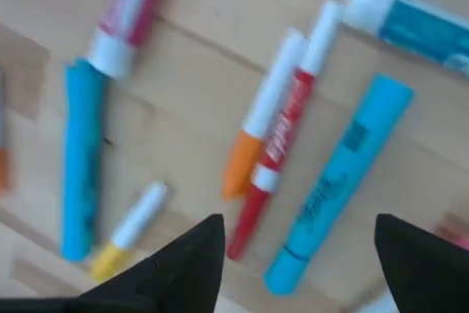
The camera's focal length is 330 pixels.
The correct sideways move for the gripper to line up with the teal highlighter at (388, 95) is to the right.
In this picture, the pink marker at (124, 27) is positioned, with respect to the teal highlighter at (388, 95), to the left.
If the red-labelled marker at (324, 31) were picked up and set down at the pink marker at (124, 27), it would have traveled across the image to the left.
